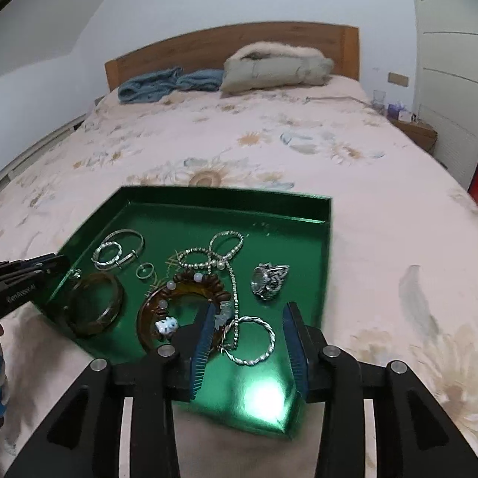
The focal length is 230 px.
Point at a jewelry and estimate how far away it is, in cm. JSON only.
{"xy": [266, 276], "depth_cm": 18.3}
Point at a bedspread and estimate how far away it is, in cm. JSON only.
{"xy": [424, 288], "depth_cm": 16.7}
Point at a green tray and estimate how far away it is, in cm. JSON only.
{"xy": [283, 227], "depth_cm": 24.8}
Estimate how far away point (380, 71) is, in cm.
101.9
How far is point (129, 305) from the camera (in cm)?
19.3
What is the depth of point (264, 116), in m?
0.61
